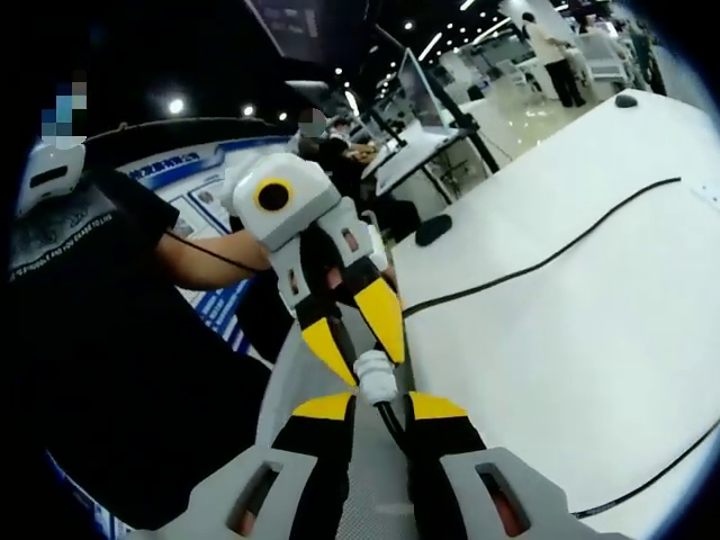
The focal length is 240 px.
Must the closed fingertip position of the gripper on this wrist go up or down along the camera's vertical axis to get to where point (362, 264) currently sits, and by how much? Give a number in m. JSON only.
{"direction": "up", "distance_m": 0.071}

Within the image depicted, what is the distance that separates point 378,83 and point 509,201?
538.3 centimetres

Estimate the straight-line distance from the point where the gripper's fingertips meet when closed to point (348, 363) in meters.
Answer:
0.022

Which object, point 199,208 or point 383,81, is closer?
point 199,208

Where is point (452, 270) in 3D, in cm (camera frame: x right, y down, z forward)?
(14.6, -1.5, 40.6)

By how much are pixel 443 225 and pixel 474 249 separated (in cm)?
12.8

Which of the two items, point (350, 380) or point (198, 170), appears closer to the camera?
point (350, 380)

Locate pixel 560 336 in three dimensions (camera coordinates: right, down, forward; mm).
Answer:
(209, 64, 195)

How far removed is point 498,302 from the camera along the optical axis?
292 mm

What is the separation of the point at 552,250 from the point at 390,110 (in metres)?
5.299

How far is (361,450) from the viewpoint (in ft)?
0.782

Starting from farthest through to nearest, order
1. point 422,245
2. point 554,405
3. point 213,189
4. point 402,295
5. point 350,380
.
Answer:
point 213,189 > point 422,245 > point 402,295 > point 554,405 > point 350,380

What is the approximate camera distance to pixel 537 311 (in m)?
0.239

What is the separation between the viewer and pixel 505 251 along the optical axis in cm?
34.1

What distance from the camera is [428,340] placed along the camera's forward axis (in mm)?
341

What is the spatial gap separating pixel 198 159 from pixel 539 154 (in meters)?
2.642

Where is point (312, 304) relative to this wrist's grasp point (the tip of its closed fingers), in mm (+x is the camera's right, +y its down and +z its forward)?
(-44, -45, 31)

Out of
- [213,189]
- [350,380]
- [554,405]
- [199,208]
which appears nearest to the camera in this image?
[350,380]

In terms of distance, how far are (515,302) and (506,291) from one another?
0.025 m

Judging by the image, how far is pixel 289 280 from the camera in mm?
176

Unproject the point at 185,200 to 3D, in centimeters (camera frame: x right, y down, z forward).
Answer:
(-152.5, -64.3, 143.8)

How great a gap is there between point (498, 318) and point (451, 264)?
0.164 m

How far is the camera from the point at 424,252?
511 mm

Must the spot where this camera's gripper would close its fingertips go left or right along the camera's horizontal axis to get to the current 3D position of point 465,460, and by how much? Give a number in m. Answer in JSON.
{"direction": "right", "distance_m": 0.024}

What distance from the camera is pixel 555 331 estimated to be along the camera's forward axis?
0.204 metres

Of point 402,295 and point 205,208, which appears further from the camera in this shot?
point 205,208

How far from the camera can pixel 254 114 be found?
2605mm
